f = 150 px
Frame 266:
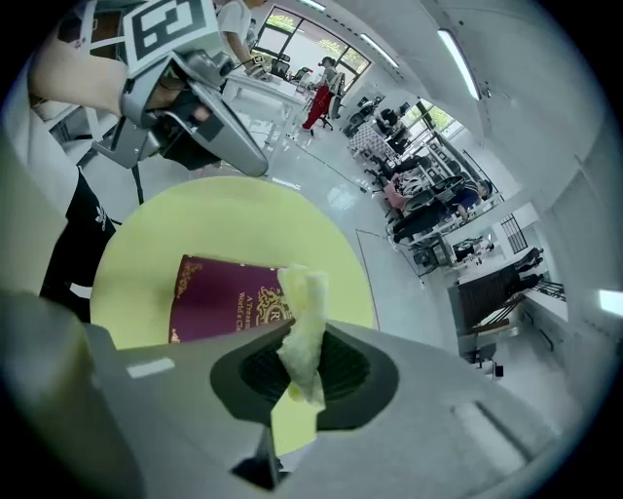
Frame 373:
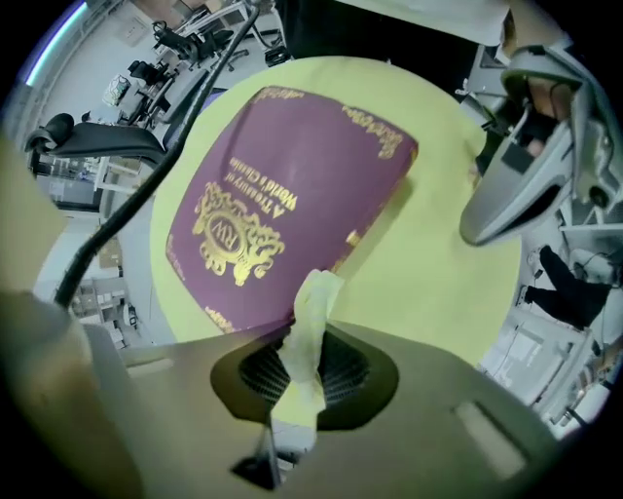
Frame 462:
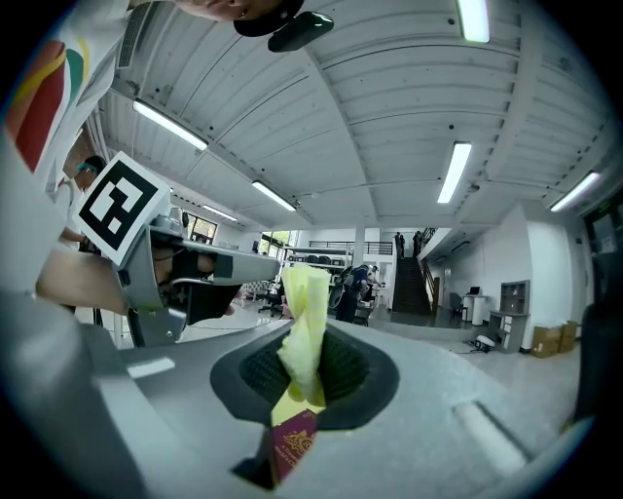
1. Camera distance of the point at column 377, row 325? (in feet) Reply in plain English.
The camera's distance to the point at column 377, row 325 comes out to 9.8 feet.
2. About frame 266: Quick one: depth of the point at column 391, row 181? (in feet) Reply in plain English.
The z-distance from the camera to the point at column 391, row 181 is 7.7 feet.
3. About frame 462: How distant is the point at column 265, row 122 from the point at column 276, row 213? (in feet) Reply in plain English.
The point at column 265, row 122 lies at a distance from the point at column 276, row 213 of about 9.2 feet.
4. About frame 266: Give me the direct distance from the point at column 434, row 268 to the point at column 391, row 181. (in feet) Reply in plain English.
Taking depth into account, the point at column 434, row 268 and the point at column 391, row 181 are 6.0 feet apart.
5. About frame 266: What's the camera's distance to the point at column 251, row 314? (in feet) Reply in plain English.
The point at column 251, row 314 appears at a camera distance of 0.6 feet.
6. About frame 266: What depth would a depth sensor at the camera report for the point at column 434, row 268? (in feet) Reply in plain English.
The estimated depth of the point at column 434, row 268 from the camera is 7.3 feet.
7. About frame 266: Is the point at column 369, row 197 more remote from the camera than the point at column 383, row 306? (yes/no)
Yes
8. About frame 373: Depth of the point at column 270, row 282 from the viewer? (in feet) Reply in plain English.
The point at column 270, row 282 has a depth from the camera of 0.4 feet.
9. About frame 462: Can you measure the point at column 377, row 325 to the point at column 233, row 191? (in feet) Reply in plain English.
The distance from the point at column 377, row 325 to the point at column 233, row 191 is 15.5 feet.
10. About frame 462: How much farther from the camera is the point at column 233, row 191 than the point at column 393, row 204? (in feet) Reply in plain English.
The distance from the camera to the point at column 233, row 191 exceeds that to the point at column 393, row 204 by 1.5 feet.
